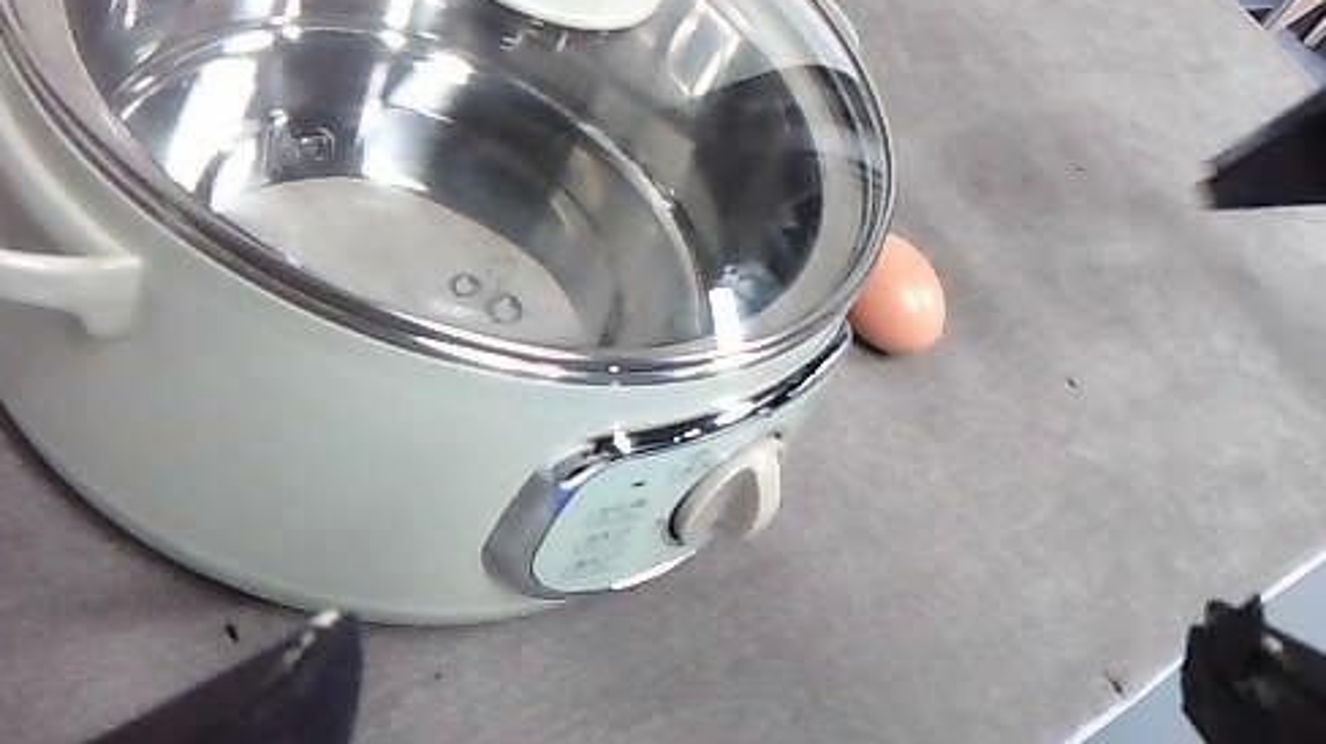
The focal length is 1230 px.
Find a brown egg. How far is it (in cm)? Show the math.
Position in the image: (903, 310)
Edges: (882, 347), (925, 262)
Span in pixels = sqrt((925 - 882)**2 + (347 - 262)**2) = 95 px
True span ~ 4.2 cm
Distance from the camera = focal length * true span / span in pixels = 1230 * 4.2 / 95 = 54.4 cm
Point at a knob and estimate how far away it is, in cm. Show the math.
Position in the image: (735, 500)
Edges: (678, 540), (779, 470)
Span in pixels = sqrt((779 - 678)**2 + (540 - 470)**2) = 123 px
True span ~ 3.4 cm
Distance from the camera = focal length * true span / span in pixels = 1230 * 3.4 / 123 = 34.0 cm
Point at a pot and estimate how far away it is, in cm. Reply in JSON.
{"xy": [408, 248], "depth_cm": 44.1}
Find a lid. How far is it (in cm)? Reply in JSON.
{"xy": [656, 153], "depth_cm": 42.9}
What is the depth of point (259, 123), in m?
0.402
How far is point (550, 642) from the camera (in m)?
0.386
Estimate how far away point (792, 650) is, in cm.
42.6
